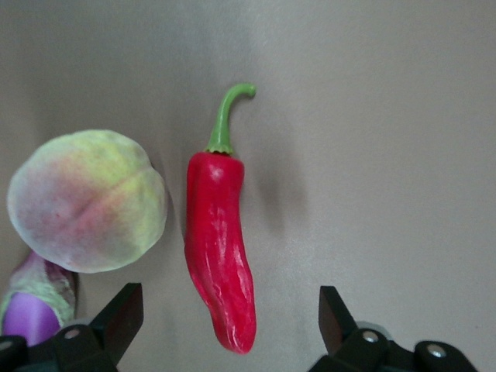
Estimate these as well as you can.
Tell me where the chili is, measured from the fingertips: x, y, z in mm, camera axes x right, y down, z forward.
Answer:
(-7, -30, -2)
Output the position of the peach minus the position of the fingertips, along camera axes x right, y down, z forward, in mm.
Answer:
(-63, -57, -31)
